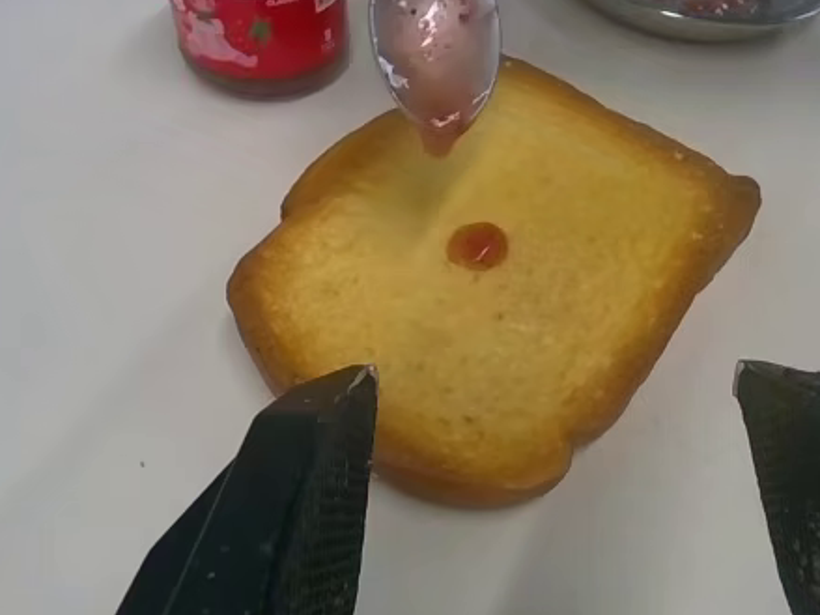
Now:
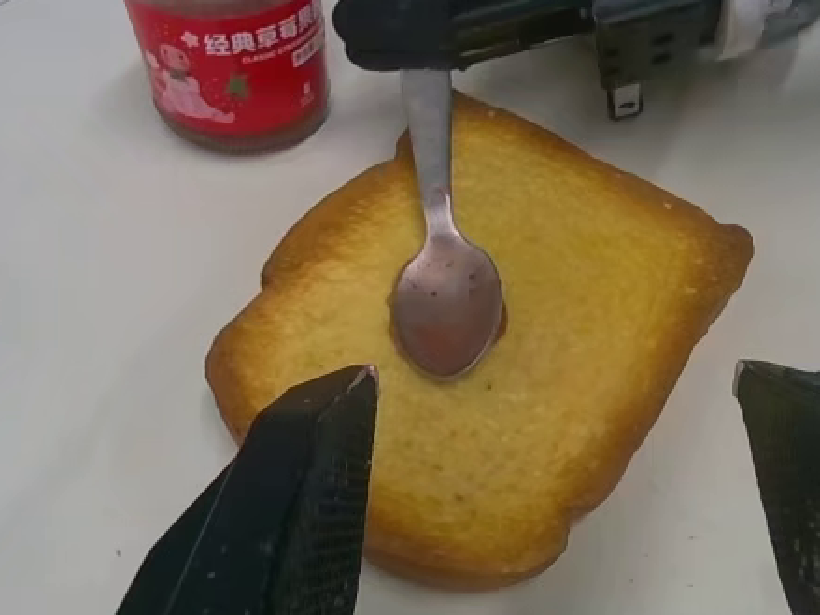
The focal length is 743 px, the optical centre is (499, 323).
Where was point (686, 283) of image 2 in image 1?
[693, 229]
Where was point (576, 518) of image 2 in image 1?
[580, 443]
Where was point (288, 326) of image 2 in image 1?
[307, 255]
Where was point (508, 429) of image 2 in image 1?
[517, 357]
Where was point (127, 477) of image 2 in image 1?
[153, 396]
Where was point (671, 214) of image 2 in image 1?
[681, 161]
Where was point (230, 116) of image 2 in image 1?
[253, 60]
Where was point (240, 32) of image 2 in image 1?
out of view
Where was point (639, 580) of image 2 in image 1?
[639, 504]
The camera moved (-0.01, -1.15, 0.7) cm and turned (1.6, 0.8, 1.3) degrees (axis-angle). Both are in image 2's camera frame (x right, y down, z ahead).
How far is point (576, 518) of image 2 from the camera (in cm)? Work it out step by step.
Match in image 1: (580, 443)
Lens distortion: small
Corrected for the turn = (580, 443) rotated by (-1.6, -0.8, -1.3) degrees = (573, 462)
Shift in y = 462 − 518 = -56 px
Pixels from centre = 462 − 323 = 139 px
Depth = (focal length × move down − pixels from centre × move ahead) ÷ shift = (743 × (-1.15) − 139 × 0.7) ÷ (-56) = (-854.45 − 97.3) ÷ (-56) = -951.75 ÷ (-56) = 17.0 cm
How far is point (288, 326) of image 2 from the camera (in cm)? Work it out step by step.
Match in image 1: (307, 255)
Lens distortion: small
Corrected for the turn = (307, 255) rotated by (-1.6, -0.8, -1.3) degrees = (295, 280)
Shift in y = 280 − 326 = -46 px
Pixels from centre = 280 − 323 = -43 px
Depth = (focal length × move down − pixels from centre × move ahead) ÷ shift = (743 × (-1.15) − (-43) × 0.7) ÷ (-46) = (-854.45 − (-30.1)) ÷ (-46) = -824.35 ÷ (-46) = 17.9 cm
